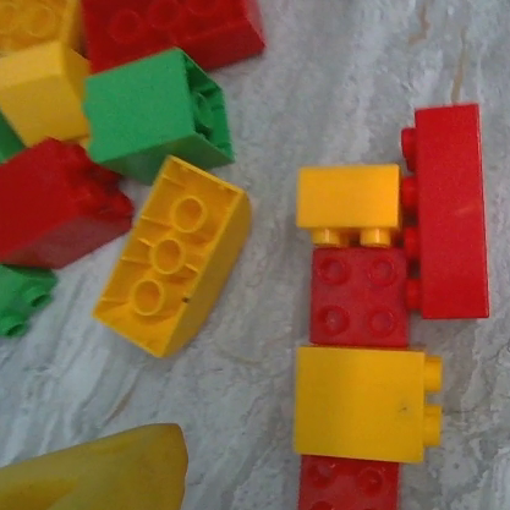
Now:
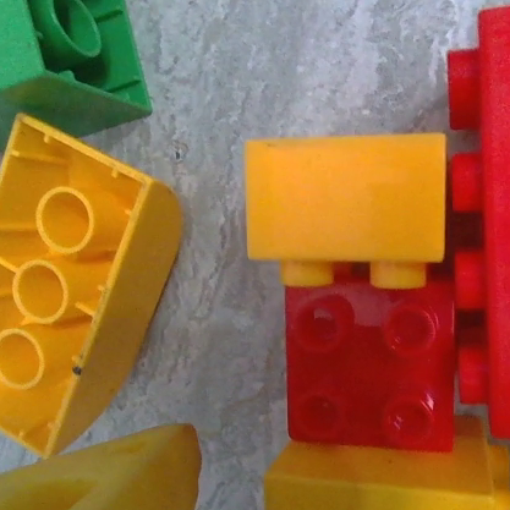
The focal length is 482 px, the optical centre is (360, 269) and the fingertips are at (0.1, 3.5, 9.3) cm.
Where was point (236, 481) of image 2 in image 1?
[268, 396]
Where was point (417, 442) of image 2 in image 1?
[385, 338]
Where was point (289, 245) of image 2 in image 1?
[319, 218]
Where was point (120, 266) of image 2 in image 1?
[219, 239]
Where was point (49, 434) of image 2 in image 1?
[162, 344]
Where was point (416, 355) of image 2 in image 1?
[384, 284]
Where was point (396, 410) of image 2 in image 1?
[373, 318]
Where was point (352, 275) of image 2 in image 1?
[350, 242]
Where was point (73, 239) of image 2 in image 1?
[192, 225]
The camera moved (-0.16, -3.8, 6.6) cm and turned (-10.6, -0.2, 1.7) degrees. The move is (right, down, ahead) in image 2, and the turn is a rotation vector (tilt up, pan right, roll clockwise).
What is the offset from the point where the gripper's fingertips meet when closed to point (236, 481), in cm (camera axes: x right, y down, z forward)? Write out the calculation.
In image 1: (268, 396)
Lens distortion: small
With the camera's turn undone = (268, 396) rotated by (10.6, 0.2, -1.7) degrees = (275, 307)
Disparity in y = 307 - 481 = -174 px
Pixels from centre = 307 - 269 = 38 px
Depth = (focal length * move down - pixels from centre * move ahead) / disparity = (482 * (-3.8) - 38 * 6.6) / (-174) = (-1831.6 - 250.8) / (-174) = -2082.4 / (-174) = 12.0 cm
Right of the camera = (x - centre x) * depth / focal length = (236 - 360) * 12.0 / 482 = -3.1 cm
Down from the camera = (y - centre y) * depth / focal length = (481 - 269) * 12.0 / 482 = 5.3 cm
Offset = (right, down, depth) - fingertips = (-3.1, 5.3, 12.0) - (0.1, 3.5, 9.3) = (-3.2, 1.8, 2.7) cm
Would the fingertips close on that exact spot? no
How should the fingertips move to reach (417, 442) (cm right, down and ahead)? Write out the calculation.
In image 1: (385, 338)
Lens distortion: small
With the camera's turn undone = (385, 338) rotated by (10.6, 0.2, -1.7) degrees = (387, 248)
Disparity in y = 248 - 442 = -194 px
Pixels from centre = 248 - 269 = -21 px
Depth = (focal length * move down - pixels from centre * move ahead) / disparity = (482 * (-3.8) - (-21) * 6.6) / (-194) = (-1831.6 - (-138.6)) / (-194) = -1693 / (-194) = 8.7 cm
Right of the camera = (x - centre x) * depth / focal length = (417 - 360) * 8.7 / 482 = 1.0 cm
Down from the camera = (y - centre y) * depth / focal length = (442 - 269) * 8.7 / 482 = 3.1 cm
Offset = (right, down, depth) - fingertips = (1.0, 3.1, 8.7) - (0.1, 3.5, 9.3) = (0.9, -0.4, -0.6) cm
Would the fingertips close on that exact spot? yes
